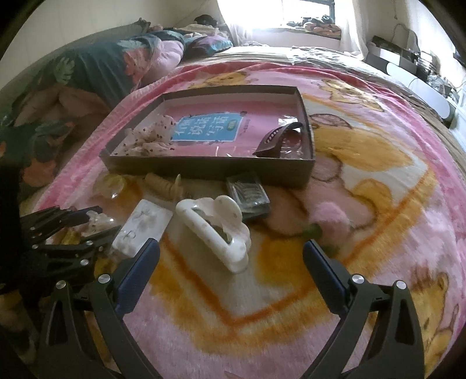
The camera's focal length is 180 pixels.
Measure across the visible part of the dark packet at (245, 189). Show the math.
True span ≈ 4.7 cm
Edges: (237, 174), (259, 217)
Span in pixels = √((259 - 237)² + (217 - 174)²) = 48 px
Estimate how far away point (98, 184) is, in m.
0.216
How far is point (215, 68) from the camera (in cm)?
52.5
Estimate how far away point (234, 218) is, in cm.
13.7
